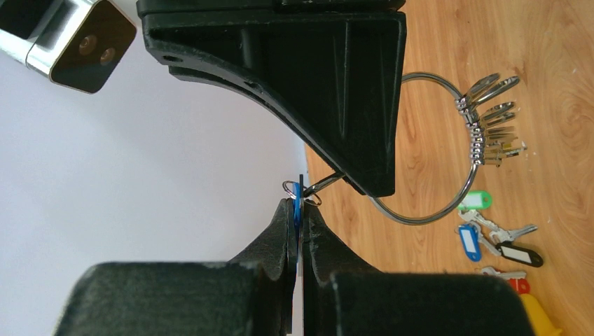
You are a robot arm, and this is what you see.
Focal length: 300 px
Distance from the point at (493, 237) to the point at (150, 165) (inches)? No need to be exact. 24 inches or so.
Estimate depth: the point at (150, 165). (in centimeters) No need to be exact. The camera is 63 centimeters from the point at (150, 165).
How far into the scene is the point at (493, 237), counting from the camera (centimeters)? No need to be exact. The depth is 35 centimeters.
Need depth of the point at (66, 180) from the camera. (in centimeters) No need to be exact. About 56 centimeters.
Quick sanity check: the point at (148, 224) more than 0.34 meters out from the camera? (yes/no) Yes
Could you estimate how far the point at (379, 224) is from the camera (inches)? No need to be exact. Around 21 inches.
